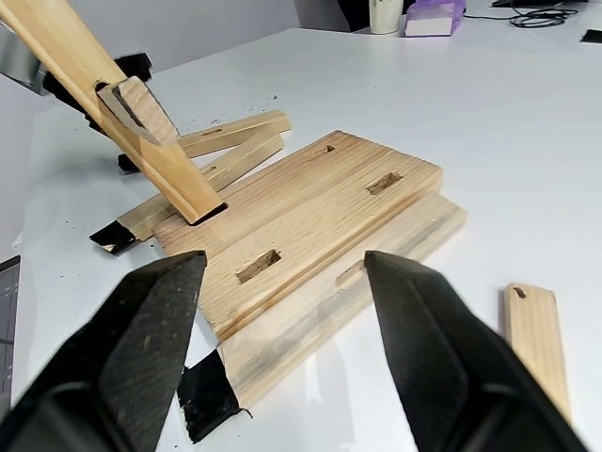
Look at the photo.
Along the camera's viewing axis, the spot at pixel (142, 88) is 15.9 centimetres out.
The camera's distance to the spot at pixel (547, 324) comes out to 15.1 centimetres.
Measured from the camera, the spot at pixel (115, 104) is 16.7 centimetres away.
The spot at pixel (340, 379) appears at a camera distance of 15.8 centimetres.
